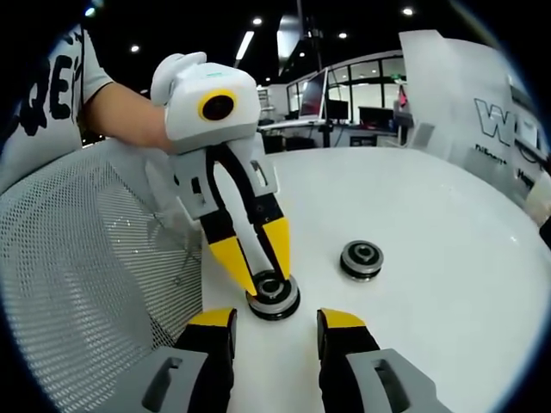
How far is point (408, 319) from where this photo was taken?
0.106 metres

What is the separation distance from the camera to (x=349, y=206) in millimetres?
272

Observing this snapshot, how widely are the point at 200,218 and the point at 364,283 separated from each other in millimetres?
153

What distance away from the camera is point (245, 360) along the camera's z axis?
0.099 meters

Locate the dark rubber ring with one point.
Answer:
(274, 317)

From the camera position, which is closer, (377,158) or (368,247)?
(368,247)

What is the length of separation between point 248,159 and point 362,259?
134 mm

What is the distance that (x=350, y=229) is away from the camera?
0.222 metres

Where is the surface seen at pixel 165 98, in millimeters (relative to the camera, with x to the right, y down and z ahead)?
(-83, -91, 95)

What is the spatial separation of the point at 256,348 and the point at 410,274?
16.3 centimetres

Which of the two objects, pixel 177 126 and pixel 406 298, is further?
pixel 406 298

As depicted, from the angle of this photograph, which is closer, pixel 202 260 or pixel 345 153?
pixel 202 260

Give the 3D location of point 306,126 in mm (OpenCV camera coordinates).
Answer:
(116, -363, 636)

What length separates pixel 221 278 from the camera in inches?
6.65

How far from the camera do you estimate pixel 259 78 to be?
356.7 centimetres

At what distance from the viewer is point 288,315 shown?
12.5cm

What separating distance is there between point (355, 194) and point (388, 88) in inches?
133.82

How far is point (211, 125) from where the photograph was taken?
0.111m
